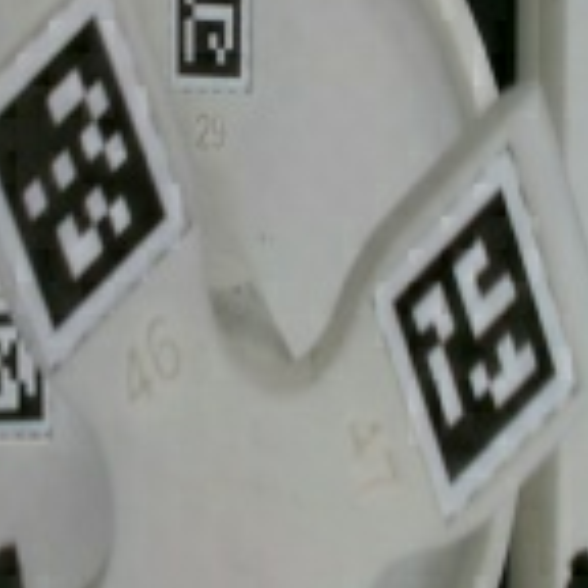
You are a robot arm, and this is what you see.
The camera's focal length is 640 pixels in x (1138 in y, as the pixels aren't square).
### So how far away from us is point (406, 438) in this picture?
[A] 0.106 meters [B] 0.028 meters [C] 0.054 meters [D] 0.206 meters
[A] 0.106 meters

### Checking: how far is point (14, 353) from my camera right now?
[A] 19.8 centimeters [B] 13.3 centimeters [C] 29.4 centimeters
[A] 19.8 centimeters

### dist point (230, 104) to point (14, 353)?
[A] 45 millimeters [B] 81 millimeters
[B] 81 millimeters

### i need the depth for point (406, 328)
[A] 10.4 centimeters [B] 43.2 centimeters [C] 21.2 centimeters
[A] 10.4 centimeters

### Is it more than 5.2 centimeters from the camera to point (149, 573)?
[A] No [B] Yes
[B] Yes

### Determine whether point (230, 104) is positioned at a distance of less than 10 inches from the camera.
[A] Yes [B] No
[A] Yes

